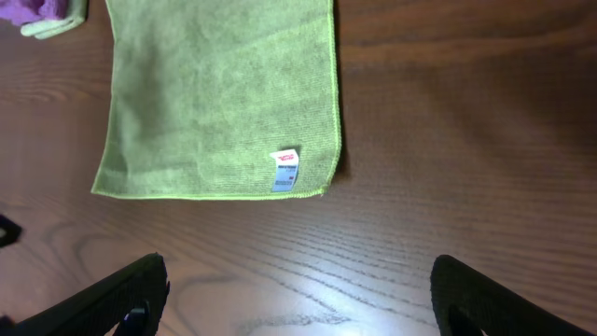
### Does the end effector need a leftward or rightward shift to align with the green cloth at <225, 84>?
Left, as far as I can tell.

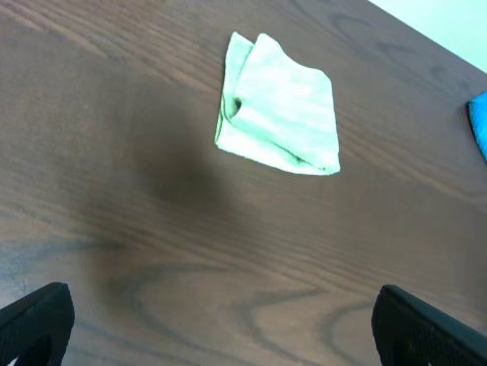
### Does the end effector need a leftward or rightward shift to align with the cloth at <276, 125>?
Right, as far as I can tell.

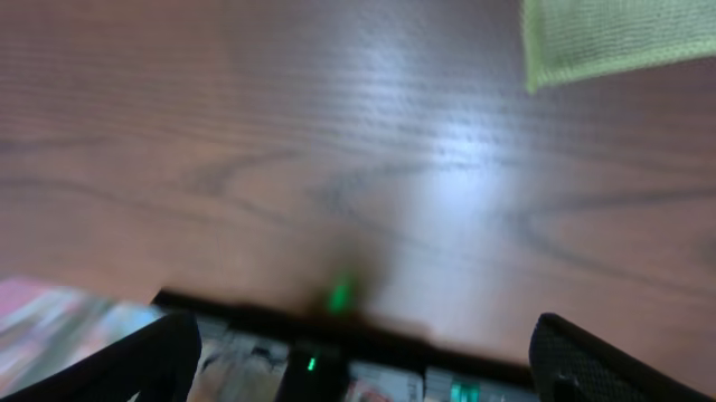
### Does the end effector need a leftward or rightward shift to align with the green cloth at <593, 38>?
Right, as far as I can tell.

